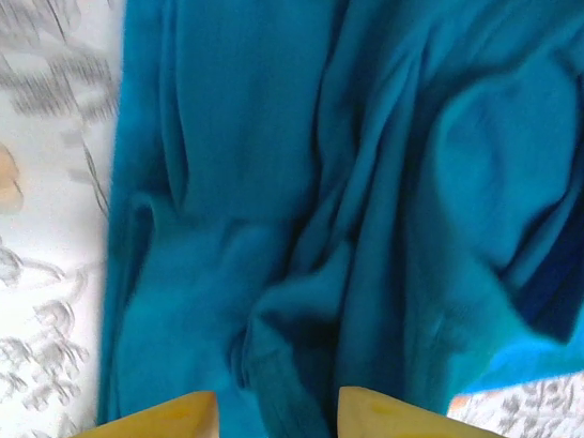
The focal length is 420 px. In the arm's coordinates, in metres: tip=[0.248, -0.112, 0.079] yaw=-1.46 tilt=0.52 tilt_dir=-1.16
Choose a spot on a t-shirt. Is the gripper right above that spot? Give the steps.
T-shirt: at (353, 213)
Spot straight below the gripper: (196, 315)
Gap right in the picture ≈ 0.043 m
Gap up in the picture ≈ 0.035 m
Picture right, in the arm's axes = (cos(yaw), sin(yaw)) = (cos(-1.46), sin(-1.46)) = (0.111, -0.994)
Picture up, in the arm's axes = (-sin(yaw), cos(yaw)) = (0.994, 0.111)
Move = gap right × picture right + gap up × picture up = 0.043 × (0.111, -0.994) + 0.035 × (0.994, 0.111) = (0.040, -0.039) m
New position = tip + move = (0.248, -0.112) + (0.040, -0.039) = (0.288, -0.151) m
Length of the move = √(0.040² + (-0.039)²) = 0.056 m
Lined up (within 0.02 m)? 0.056 ≥ 0.02, so no
